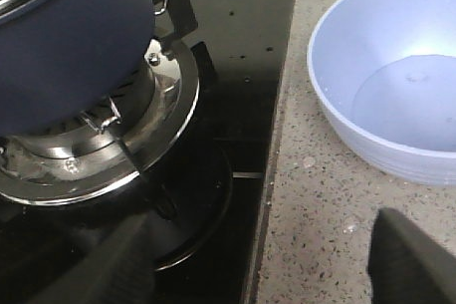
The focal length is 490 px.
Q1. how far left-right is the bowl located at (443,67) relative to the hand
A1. 0.129 metres to the right.

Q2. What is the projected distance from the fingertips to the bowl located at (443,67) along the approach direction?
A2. Around 0.234 metres.

